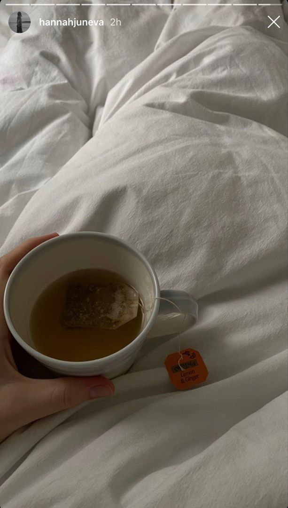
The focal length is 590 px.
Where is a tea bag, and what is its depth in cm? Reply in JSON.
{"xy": [100, 305], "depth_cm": 36.7}
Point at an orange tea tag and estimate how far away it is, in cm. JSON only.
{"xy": [186, 369], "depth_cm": 37.9}
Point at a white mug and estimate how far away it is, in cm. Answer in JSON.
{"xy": [92, 257], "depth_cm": 37.4}
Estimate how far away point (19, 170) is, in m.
0.49
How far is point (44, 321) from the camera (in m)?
0.36
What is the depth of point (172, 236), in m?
0.41
